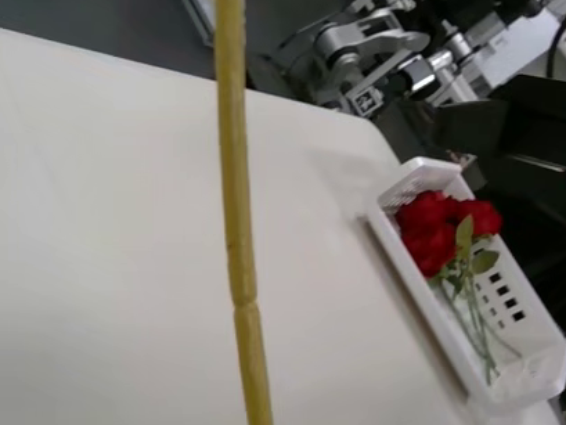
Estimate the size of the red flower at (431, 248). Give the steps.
Actual size: about 6.7 cm
Edge pixels: (428, 229), (436, 273)
Apparent size = sqrt((436 - 428)^2 + (273 - 229)^2) = 45 px
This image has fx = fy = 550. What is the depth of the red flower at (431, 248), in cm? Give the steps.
Depth = focal length * actual size / apparent size = 550 * 6.7 / 45 = 81.9 cm
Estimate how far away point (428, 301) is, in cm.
75.6
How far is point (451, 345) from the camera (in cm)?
74.8
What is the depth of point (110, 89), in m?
0.52
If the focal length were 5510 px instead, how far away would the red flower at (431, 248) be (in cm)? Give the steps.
Depth = focal length * actual size / apparent size = 5510 * 6.7 / 45 = 820.4 cm
